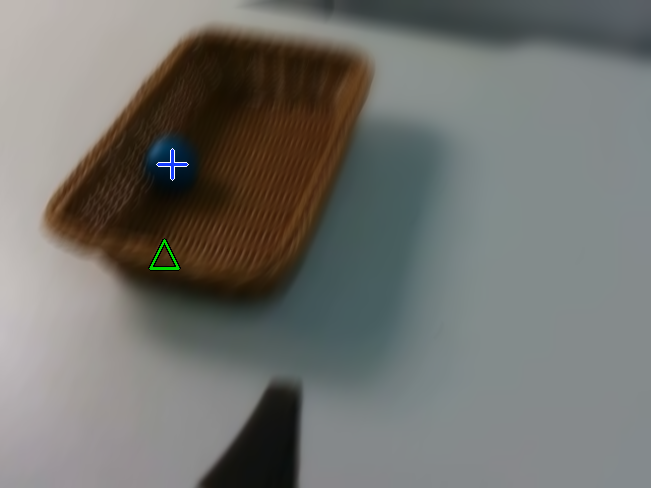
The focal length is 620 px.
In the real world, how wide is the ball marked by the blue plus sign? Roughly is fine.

4 centimetres.

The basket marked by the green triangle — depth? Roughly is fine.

42 centimetres.

